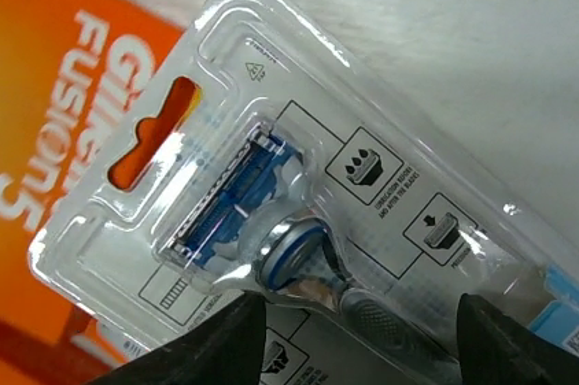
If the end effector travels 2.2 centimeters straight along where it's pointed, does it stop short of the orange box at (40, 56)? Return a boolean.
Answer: true
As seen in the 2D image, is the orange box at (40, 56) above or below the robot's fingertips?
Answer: above
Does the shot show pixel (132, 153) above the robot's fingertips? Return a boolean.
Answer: true
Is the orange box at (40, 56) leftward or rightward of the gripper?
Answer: left
